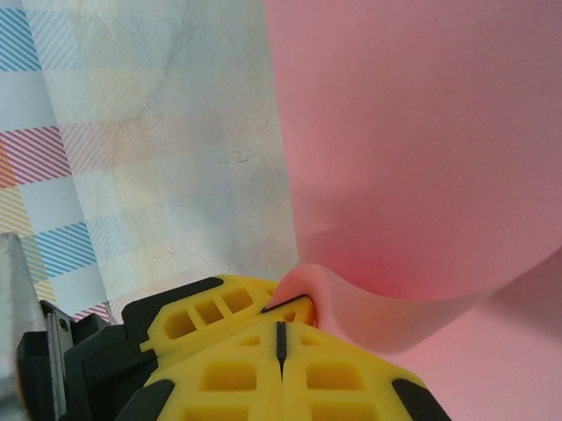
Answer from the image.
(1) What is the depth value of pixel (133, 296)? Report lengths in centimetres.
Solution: around 44.7 centimetres
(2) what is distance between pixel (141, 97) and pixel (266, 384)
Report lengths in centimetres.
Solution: around 22.4 centimetres
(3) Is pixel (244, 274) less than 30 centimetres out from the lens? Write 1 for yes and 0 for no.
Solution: 1
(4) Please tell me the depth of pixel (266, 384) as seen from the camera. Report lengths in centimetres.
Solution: around 6.1 centimetres
